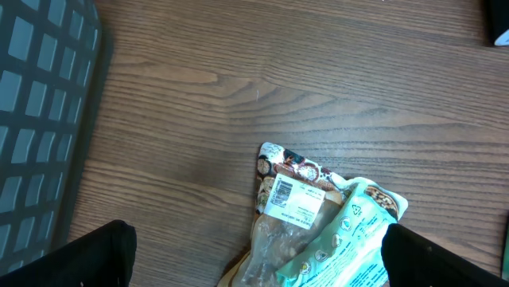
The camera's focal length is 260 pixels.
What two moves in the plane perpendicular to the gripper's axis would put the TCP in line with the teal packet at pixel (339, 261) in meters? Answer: right: 0.073 m, down: 0.116 m
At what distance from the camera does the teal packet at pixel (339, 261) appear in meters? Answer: 0.221 m
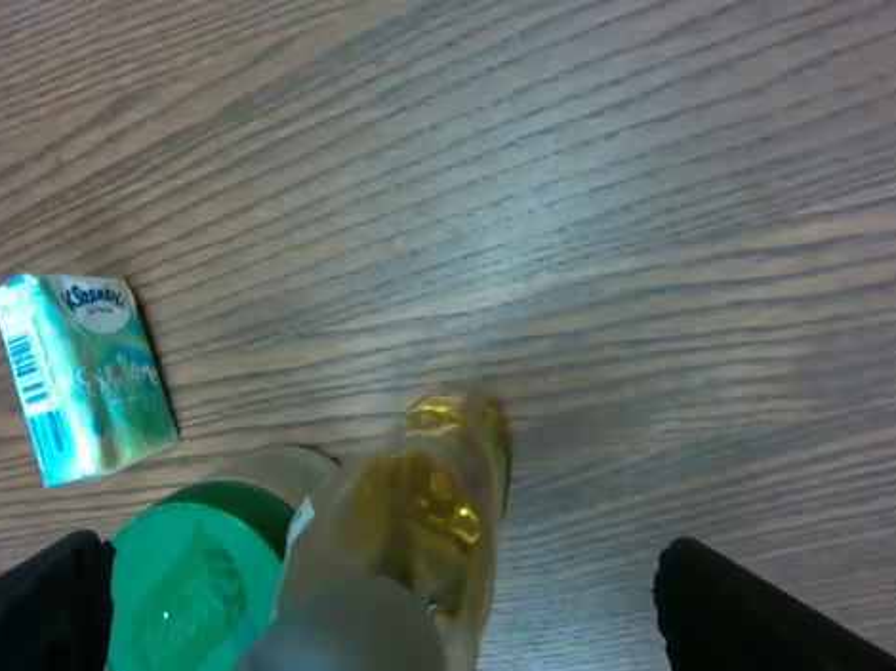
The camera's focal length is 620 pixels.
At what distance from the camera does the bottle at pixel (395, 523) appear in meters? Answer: 0.117 m
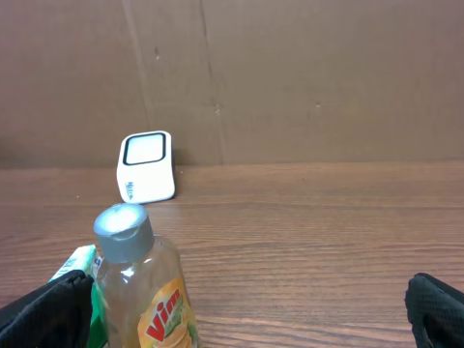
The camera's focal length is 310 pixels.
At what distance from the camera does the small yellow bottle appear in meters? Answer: 0.188 m
